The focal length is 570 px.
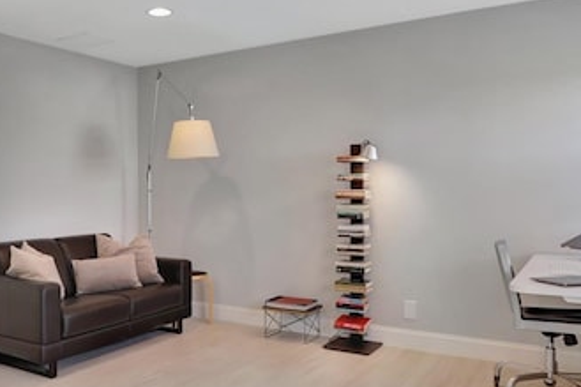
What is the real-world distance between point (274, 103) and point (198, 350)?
2277 mm

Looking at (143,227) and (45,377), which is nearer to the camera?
(45,377)

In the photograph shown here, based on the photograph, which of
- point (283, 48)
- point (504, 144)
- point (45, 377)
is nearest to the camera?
point (45, 377)

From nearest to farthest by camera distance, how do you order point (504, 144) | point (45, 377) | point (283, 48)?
point (45, 377), point (504, 144), point (283, 48)

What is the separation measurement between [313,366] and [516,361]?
143 centimetres

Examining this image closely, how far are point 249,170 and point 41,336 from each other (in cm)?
243

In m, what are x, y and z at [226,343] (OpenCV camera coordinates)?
(-0.54, 1.23, 4.66)

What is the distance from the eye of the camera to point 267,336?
4898 millimetres

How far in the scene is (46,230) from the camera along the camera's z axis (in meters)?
4.83

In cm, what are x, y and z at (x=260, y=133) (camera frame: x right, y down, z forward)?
(-30, -56, 529)

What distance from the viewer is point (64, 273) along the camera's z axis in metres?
4.59

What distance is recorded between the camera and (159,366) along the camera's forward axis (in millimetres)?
3996

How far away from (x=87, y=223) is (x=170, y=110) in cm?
143

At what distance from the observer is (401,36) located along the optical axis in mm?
4677

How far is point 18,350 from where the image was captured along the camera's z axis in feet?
12.2

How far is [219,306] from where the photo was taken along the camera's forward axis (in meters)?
5.49

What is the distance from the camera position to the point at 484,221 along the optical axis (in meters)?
4.43

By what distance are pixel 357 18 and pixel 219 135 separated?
1.74 meters

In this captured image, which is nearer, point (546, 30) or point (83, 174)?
point (546, 30)

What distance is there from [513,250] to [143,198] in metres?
3.50

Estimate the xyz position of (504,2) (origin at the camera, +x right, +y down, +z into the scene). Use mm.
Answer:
(1486, -1357, 4274)

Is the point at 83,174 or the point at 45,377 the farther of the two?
the point at 83,174

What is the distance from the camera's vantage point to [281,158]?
5196 mm
